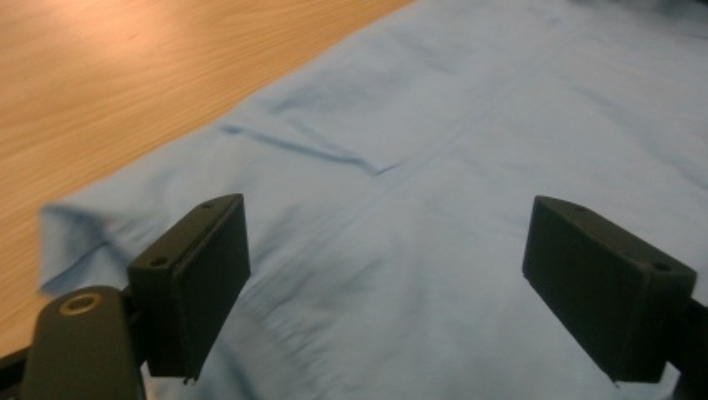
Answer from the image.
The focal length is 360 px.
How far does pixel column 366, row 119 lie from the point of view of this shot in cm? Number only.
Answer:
19
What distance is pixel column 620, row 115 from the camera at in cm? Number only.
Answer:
21
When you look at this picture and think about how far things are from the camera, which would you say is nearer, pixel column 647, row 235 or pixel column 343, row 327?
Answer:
pixel column 343, row 327
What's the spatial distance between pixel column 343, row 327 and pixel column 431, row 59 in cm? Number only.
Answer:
16
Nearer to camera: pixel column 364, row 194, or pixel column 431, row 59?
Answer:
pixel column 364, row 194
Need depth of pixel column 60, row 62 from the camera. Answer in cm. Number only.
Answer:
19
